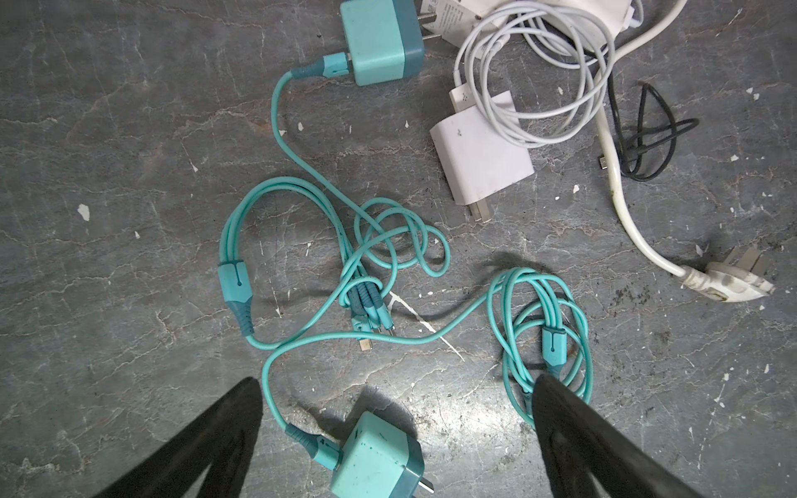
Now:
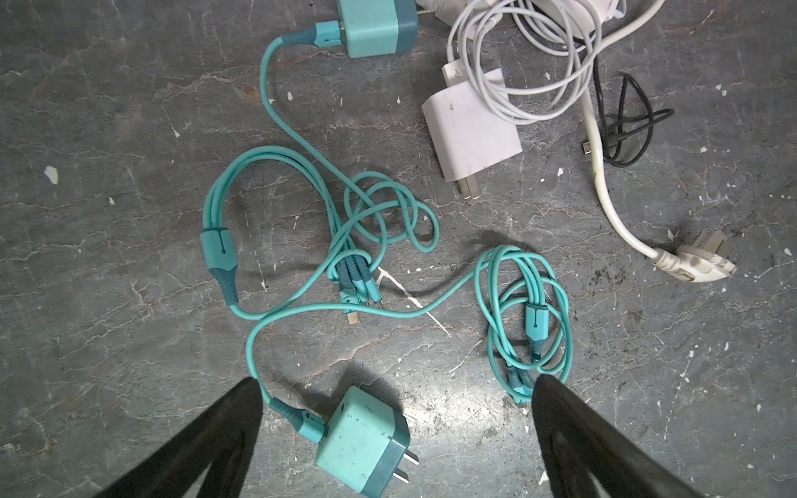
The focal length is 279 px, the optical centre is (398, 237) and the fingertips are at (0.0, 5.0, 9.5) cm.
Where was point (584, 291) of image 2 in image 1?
[605, 312]
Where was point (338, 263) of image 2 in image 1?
[350, 290]
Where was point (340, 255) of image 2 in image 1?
[351, 283]
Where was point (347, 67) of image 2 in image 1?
[355, 95]
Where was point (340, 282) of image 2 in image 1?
[352, 309]
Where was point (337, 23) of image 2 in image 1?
[344, 55]
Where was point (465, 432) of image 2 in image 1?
[481, 458]
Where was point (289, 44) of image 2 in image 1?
[298, 77]
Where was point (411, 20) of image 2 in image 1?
[417, 47]
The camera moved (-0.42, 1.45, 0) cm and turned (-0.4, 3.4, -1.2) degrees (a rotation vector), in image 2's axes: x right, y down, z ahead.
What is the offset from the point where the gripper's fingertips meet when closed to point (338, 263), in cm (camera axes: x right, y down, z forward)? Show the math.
Match in image 1: (350, 290)
Lens distortion: small
With the camera's turn undone = (350, 290) rotated by (0.4, -3.4, 1.2) degrees = (332, 287)
Parallax in y = 287 - 263 = 24 px
Pixels from centre = 287 - 237 = 50 px
Depth = (focal length * move down - pixels from centre * move ahead) / parallax = (279 * 1.45 - 50 * 0) / 24 = (404.55 - 0) / 24 = 404.55 / 24 = 16.9 cm
Right of the camera ~ -3.6 cm
Down from the camera ~ 1.4 cm
Offset = (right, down, depth) - fingertips = (-3.6, 1.4, 16.9) - (0.0, 5.0, 9.5) = (-3.6, -3.6, 7.4) cm
Between the fingers? no
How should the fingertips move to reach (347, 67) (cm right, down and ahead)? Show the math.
Match in image 1: (355, 95)
Lens distortion: small, but non-square pixels can throw off triangulation
Estimated depth ~ 19.2 cm
Right of the camera ~ -3.5 cm
Down from the camera ~ -10.9 cm
Offset = (right, down, depth) - fingertips = (-3.5, -10.9, 19.2) - (0.0, 5.0, 9.5) = (-3.5, -15.9, 9.7) cm
Between the fingers? no
